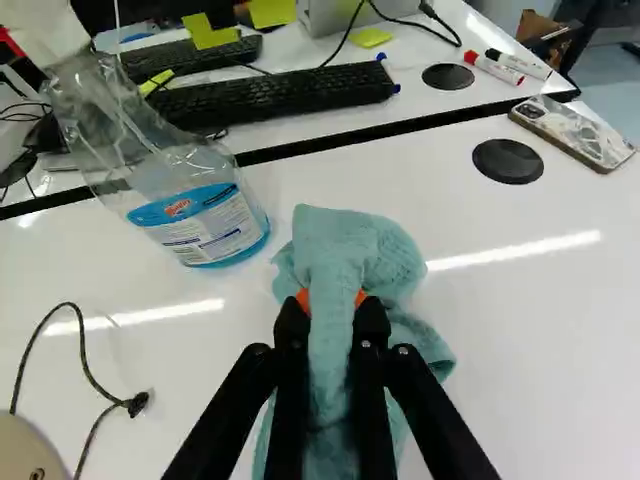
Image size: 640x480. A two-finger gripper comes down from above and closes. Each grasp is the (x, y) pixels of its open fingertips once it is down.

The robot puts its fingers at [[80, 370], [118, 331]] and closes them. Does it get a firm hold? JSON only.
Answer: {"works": true}

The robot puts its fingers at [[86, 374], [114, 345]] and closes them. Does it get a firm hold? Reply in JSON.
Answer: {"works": true}

